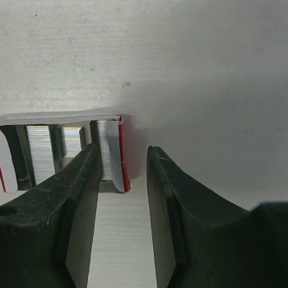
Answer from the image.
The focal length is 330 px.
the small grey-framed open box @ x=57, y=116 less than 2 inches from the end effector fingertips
Yes.
